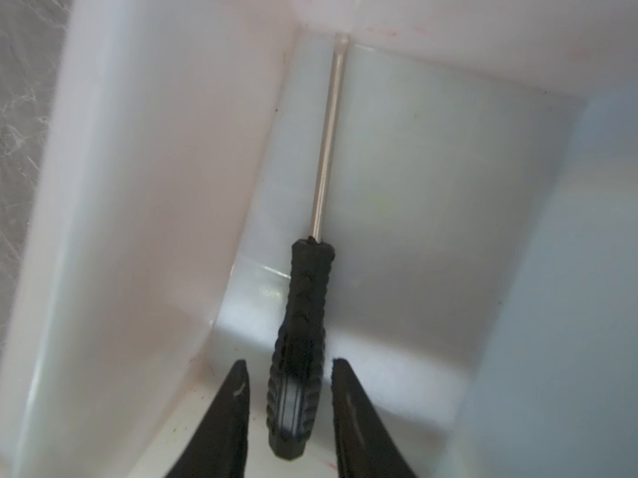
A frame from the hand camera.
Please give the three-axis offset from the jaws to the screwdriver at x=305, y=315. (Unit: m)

right: 0.006, then up: 0.007, then forward: 0.017

